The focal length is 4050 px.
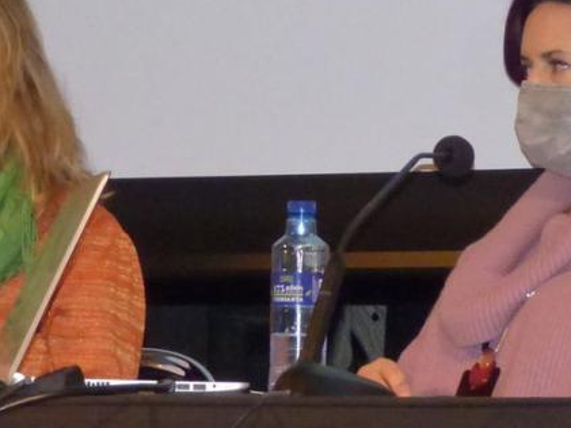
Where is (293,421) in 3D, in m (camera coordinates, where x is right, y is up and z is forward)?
(0.01, -0.17, 3.24)

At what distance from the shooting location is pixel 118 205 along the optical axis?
671 centimetres

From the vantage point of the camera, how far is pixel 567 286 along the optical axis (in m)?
5.18

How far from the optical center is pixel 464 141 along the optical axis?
16.0ft

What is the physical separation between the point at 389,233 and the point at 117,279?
89 centimetres

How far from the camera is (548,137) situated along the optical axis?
5.35 metres

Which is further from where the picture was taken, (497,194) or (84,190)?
(497,194)

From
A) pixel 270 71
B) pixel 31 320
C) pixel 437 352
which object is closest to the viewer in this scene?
pixel 31 320

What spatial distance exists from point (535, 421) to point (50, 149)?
107 inches

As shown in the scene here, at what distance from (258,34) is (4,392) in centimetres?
311

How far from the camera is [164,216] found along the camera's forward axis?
6625 mm

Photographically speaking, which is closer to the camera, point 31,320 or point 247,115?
point 31,320

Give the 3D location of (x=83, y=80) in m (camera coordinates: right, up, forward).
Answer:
(-0.34, 0.22, 6.80)

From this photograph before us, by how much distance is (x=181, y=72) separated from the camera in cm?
668

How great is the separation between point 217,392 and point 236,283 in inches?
112

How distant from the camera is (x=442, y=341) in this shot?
5.55 metres

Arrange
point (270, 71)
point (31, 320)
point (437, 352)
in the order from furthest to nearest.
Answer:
point (270, 71), point (437, 352), point (31, 320)

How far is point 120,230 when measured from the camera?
569 centimetres

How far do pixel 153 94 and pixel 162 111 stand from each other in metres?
0.03

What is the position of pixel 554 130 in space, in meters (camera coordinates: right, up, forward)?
(0.36, 0.11, 5.35)

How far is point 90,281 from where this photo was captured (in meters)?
5.46

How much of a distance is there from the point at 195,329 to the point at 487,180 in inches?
36.1

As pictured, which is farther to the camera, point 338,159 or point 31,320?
point 338,159
